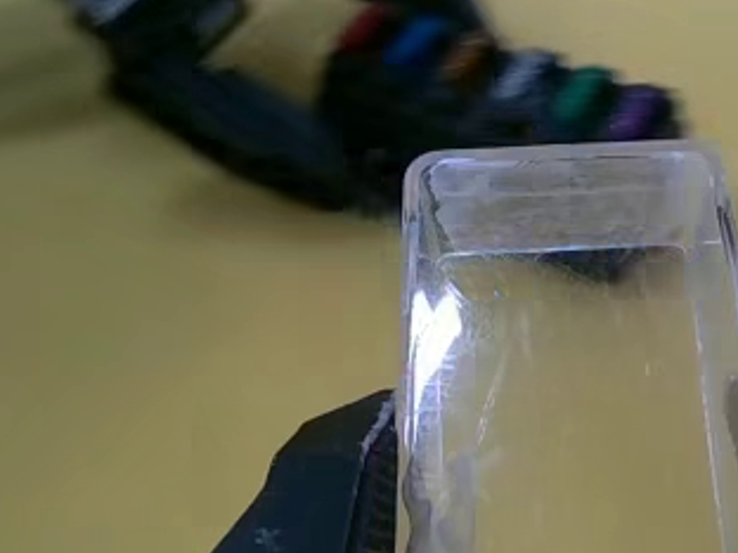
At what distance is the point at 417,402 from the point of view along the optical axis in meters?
0.106

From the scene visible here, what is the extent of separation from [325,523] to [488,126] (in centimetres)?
16.5

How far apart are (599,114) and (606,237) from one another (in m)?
0.115

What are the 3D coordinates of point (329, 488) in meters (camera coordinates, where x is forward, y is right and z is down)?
(0.073, -0.003, 0.017)

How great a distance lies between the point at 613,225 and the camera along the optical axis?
113 mm

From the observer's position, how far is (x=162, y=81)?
24.8 cm

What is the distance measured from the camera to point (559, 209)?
11.3 cm

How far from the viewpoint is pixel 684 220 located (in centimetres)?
11.1

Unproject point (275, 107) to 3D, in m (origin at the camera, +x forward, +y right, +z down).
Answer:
(0.242, -0.023, -0.041)

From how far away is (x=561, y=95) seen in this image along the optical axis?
0.739 feet

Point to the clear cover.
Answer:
[580,480]

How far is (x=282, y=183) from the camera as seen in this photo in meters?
0.251

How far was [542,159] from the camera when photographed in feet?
0.356
